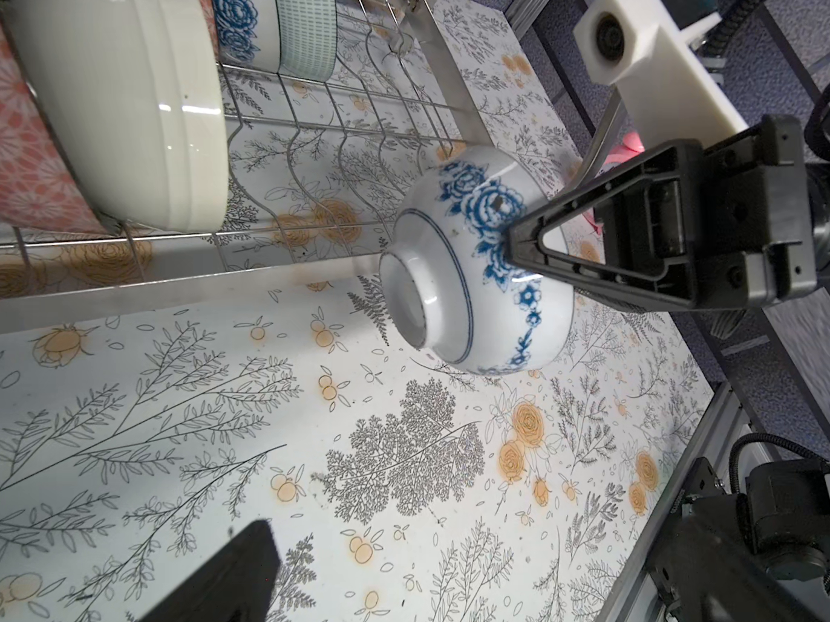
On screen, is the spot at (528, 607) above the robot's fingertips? No
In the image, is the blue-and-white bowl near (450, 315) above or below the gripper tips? Above
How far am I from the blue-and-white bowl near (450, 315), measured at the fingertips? About 3.7in
